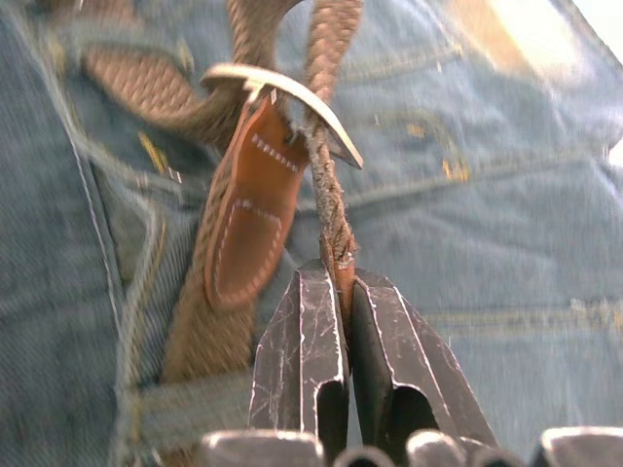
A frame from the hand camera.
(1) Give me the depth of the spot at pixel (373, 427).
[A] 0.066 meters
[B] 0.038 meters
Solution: A
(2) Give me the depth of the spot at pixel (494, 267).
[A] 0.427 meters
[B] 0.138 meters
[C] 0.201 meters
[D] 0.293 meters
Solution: C
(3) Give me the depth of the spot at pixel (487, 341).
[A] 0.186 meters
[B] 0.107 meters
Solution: A
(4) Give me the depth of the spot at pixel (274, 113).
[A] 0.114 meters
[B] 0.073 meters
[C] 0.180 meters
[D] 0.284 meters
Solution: A
